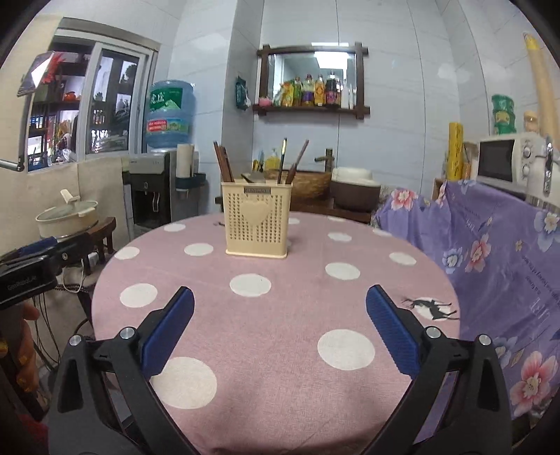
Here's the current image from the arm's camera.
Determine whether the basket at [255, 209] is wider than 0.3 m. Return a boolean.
false

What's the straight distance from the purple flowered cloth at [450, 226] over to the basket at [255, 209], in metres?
0.971

